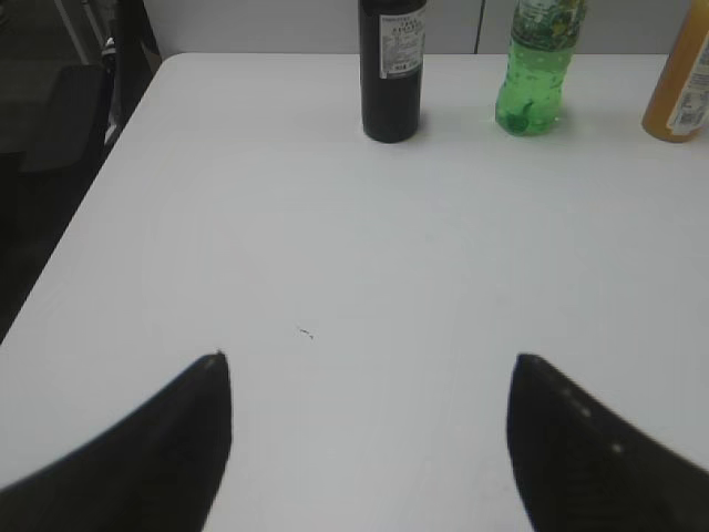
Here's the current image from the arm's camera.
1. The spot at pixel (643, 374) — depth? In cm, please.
about 36.9 cm
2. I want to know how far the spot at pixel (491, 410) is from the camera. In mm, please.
about 356 mm
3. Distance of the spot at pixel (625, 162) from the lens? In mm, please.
about 519 mm
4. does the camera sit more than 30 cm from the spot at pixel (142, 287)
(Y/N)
Y
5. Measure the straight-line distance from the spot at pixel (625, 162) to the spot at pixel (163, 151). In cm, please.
about 44.5 cm
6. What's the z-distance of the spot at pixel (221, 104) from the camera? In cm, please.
about 59.0 cm
